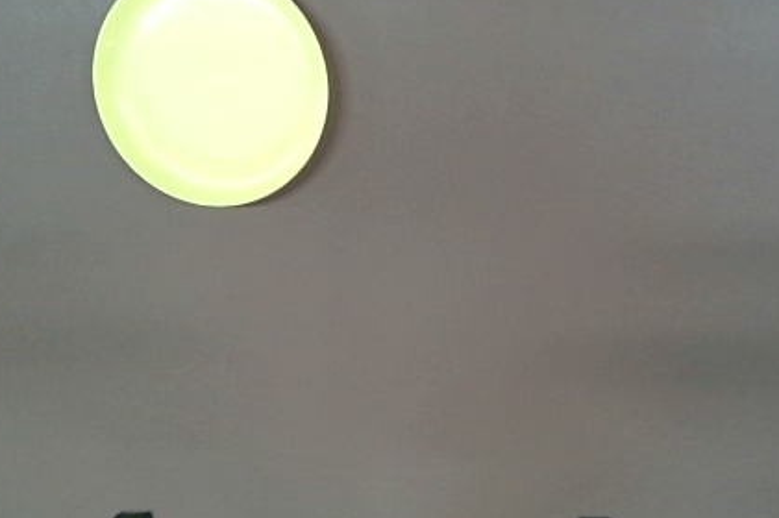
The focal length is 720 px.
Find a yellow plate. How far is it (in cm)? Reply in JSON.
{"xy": [208, 67], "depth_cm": 56.0}
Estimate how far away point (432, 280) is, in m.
0.601
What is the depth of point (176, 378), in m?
0.639
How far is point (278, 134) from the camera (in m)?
0.570
